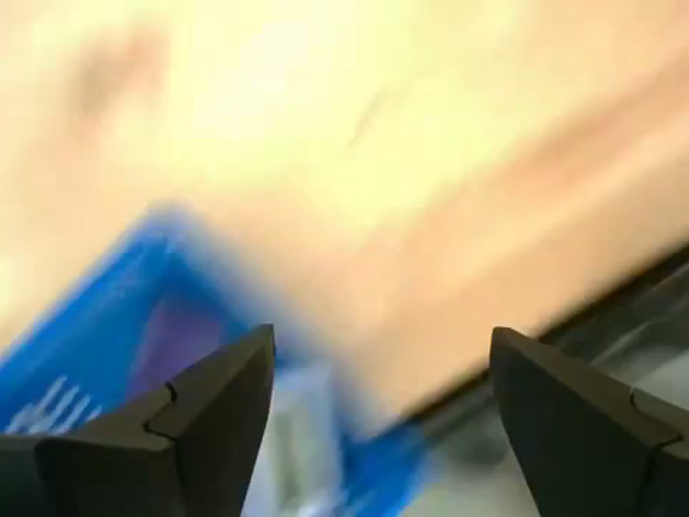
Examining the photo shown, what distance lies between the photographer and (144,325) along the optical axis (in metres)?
0.228

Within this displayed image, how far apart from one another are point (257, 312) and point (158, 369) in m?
0.056

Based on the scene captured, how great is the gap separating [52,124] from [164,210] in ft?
0.209

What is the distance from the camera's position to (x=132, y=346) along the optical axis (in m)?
0.227

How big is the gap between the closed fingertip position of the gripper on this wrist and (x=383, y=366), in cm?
15.1

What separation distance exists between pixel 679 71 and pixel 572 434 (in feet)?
0.954

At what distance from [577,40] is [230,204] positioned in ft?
0.695

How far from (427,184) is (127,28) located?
6.56 inches

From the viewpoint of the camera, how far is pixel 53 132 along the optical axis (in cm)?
21.5

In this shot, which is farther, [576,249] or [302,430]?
[576,249]

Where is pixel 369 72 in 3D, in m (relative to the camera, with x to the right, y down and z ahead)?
(0.013, -0.096, 0.241)

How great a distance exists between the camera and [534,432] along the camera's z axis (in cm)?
8.4

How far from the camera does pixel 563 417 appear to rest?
0.075 m

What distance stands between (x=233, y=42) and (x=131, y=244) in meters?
0.111

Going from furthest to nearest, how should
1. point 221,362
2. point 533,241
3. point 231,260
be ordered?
point 533,241 > point 231,260 > point 221,362

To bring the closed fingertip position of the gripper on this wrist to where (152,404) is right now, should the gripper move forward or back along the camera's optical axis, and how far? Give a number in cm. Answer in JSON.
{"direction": "back", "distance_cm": 4.4}

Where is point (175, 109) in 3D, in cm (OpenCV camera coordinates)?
(-8.2, -7.2, 22.5)

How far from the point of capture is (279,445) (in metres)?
0.241

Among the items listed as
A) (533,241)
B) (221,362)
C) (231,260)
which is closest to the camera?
(221,362)

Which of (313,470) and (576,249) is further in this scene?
(576,249)

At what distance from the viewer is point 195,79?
0.225 m

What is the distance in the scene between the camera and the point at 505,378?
95 mm

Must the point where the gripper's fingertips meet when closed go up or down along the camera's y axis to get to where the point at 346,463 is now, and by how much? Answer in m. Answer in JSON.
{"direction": "down", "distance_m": 0.093}

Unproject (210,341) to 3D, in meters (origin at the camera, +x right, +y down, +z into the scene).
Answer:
(-0.067, 0.041, 0.231)

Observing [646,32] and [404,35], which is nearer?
[404,35]

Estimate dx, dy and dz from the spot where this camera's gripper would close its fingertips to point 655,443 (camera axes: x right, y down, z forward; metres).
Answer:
(0.031, 0.003, -0.052)

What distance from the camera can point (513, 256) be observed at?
0.865 feet
